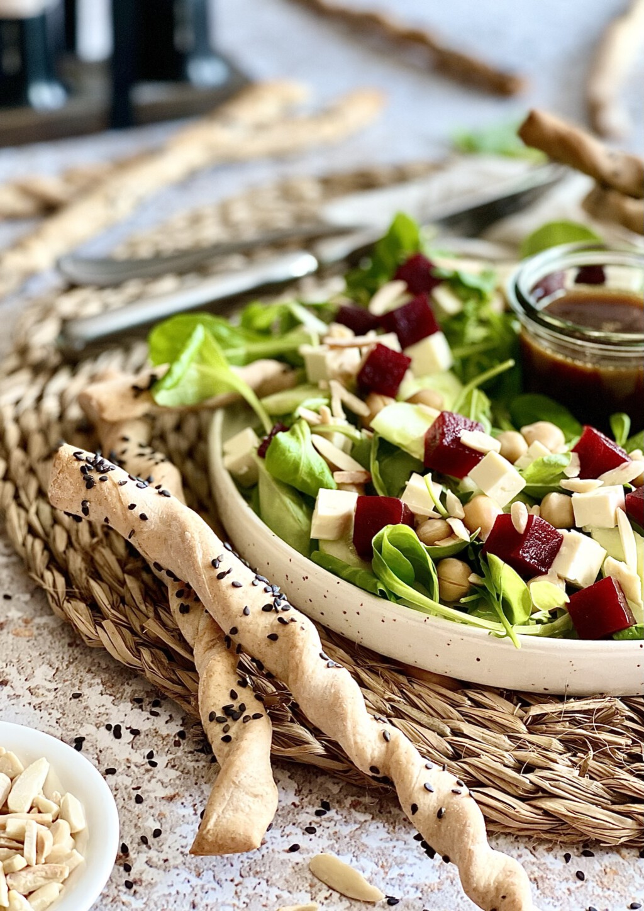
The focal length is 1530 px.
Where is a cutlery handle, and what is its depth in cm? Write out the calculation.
Pixel: (184, 300)
Edges: (58, 340), (313, 258)
Apparent span = √((313 − 58)² + (340 − 258)²) = 268 px
Real span ≈ 9.2 cm
Distance = focal length × real span / apparent span = 1530 × 9.2 / 268 = 52.5 cm
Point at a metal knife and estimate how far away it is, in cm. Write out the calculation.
Pixel: (299, 258)
Edges: (58, 343), (561, 171)
Apparent span = √((561 − 58)² + (343 − 171)²) = 532 px
Real span ≈ 19.1 cm
Distance = focal length × real span / apparent span = 1530 × 19.1 / 532 = 54.9 cm
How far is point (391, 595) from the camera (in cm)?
39.8
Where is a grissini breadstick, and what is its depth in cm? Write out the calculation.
Pixel: (214, 668)
Edges: (116, 376), (258, 846)
Apparent span = √((258 − 116)² + (846 − 376)²) = 491 px
Real span ≈ 12.1 cm
Distance = focal length × real span / apparent span = 1530 × 12.1 / 491 = 37.7 cm
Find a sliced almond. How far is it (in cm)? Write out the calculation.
Pixel: (343, 878)
Edges: (310, 858), (381, 900)
Apparent span = √((381 − 310)² + (900 − 858)²) = 82 px
Real span ≈ 1.9 cm
Distance = focal length × real span / apparent span = 1530 × 1.9 / 82 = 35.5 cm
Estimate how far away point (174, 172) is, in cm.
68.4
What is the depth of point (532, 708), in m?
0.395
